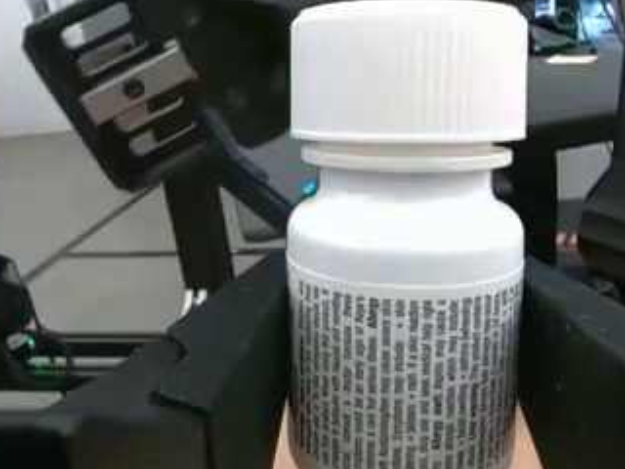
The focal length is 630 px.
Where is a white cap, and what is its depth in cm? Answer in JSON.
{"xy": [407, 63], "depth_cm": 7.7}
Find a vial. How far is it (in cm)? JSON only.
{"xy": [407, 253], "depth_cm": 7.8}
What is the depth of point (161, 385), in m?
0.062
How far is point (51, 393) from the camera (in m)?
0.614
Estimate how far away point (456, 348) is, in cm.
8.0
